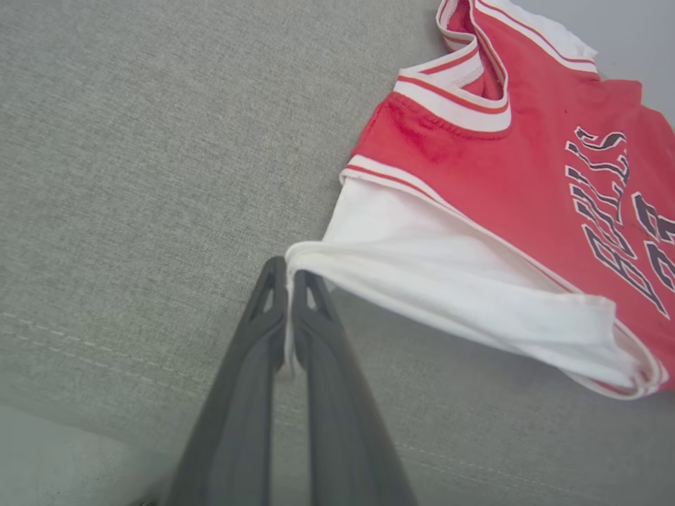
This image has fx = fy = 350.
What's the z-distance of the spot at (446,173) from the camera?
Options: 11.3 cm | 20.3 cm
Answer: 20.3 cm
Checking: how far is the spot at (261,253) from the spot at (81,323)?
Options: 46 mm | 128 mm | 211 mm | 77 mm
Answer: 77 mm
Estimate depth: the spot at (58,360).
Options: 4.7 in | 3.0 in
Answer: 4.7 in
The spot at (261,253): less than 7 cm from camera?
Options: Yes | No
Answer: No
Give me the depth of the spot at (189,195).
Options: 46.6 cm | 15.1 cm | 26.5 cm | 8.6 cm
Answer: 15.1 cm
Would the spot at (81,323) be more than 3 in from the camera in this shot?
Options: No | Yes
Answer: Yes
